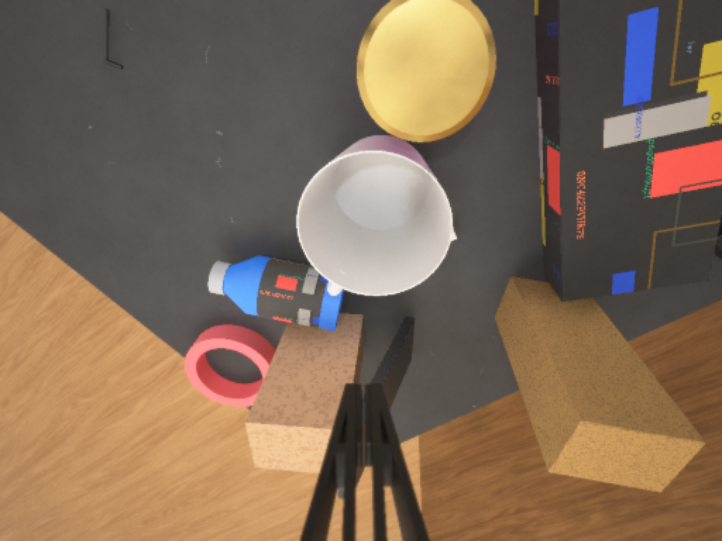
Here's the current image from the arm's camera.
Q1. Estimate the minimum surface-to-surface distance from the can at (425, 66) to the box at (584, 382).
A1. 169mm

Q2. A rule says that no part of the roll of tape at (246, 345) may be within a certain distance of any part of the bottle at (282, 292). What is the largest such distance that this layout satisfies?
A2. 53mm

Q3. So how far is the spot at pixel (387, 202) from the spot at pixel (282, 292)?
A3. 120mm

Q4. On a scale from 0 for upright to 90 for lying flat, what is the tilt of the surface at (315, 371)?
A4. 0°

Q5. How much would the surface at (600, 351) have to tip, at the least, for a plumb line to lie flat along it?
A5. 0°

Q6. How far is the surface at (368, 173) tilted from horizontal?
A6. 0°

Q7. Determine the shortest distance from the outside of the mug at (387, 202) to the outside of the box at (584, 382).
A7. 101mm

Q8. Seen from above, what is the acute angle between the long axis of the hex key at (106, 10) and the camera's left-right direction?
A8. 71°

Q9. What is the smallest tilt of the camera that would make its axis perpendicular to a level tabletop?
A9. 30°

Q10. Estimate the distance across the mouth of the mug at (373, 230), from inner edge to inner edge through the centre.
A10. 97mm

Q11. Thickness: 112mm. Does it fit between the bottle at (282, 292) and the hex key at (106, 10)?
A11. yes

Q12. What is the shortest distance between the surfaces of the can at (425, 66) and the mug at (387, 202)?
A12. 12mm

